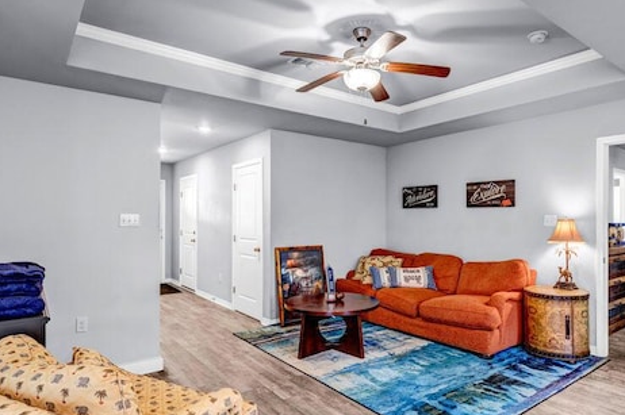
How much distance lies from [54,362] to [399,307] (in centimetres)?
350

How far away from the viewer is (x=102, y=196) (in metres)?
3.60

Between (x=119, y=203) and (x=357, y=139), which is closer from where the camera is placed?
(x=119, y=203)

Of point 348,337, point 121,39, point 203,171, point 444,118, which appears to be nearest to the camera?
point 121,39

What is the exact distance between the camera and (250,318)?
539 centimetres

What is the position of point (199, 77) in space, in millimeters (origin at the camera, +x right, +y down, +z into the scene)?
(-937, -1084, 3612)

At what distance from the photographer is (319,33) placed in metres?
3.18

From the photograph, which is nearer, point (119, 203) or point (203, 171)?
point (119, 203)

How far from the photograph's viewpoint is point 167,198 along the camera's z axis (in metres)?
8.74

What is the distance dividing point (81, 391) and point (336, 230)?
440cm

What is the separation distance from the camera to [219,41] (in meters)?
3.32

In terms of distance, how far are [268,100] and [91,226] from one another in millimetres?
1909

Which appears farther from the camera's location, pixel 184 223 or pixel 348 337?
pixel 184 223

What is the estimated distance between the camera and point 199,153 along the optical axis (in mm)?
7290

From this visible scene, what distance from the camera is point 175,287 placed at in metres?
8.01

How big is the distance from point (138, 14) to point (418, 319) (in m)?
3.64

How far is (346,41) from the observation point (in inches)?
130

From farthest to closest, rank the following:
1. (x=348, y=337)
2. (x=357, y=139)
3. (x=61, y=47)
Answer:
(x=357, y=139) > (x=348, y=337) > (x=61, y=47)

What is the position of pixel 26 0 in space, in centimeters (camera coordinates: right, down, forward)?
(-140, -102, 220)

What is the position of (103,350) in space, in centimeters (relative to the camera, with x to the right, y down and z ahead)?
(-175, 122, 355)

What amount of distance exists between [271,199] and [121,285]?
1.99 m

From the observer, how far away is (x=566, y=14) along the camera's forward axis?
7.34 ft

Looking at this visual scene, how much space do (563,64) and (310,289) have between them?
11.7ft
